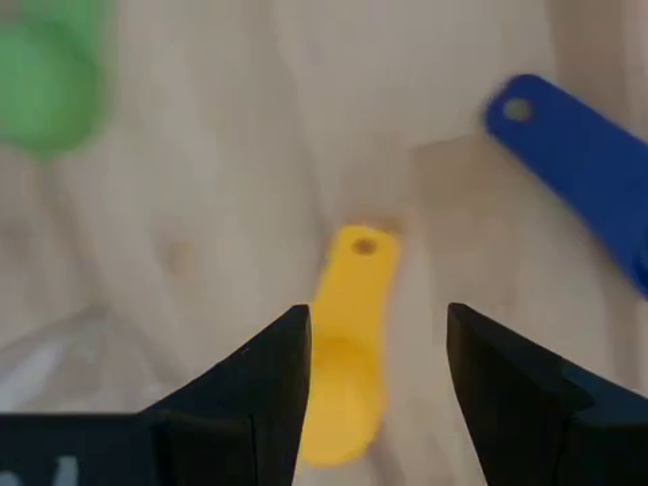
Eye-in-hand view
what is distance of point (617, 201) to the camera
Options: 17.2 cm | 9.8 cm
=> 17.2 cm
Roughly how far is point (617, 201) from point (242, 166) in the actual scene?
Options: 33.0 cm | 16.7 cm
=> 16.7 cm
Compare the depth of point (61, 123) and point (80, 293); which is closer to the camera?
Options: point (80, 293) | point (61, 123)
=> point (61, 123)
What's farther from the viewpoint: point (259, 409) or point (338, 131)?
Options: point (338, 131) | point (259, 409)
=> point (338, 131)
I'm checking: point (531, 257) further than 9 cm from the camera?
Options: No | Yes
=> Yes
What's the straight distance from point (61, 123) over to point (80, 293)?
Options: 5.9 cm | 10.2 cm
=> 10.2 cm
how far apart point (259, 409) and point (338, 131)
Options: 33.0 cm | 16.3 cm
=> 16.3 cm
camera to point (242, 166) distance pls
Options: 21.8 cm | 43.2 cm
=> 21.8 cm
